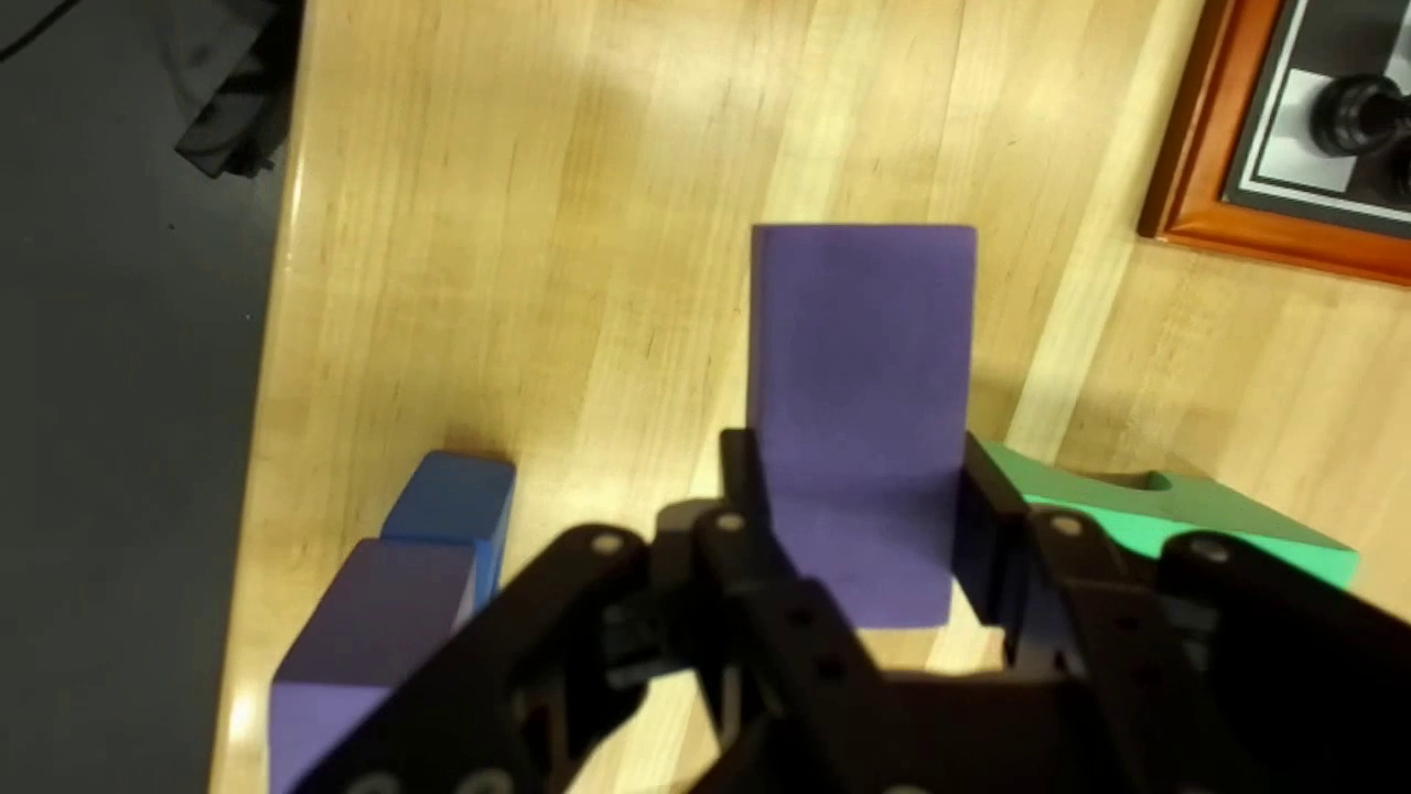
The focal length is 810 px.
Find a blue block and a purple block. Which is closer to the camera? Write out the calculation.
Blue block: pixel (453, 503), depth ≈ 28.5 cm
Purple block: pixel (864, 288), depth ≈ 14.6 cm
Depths: 14.6 < 28.5
Closer: purple block
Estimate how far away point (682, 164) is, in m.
0.316
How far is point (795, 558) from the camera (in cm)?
15.4
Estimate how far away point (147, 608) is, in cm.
133.9
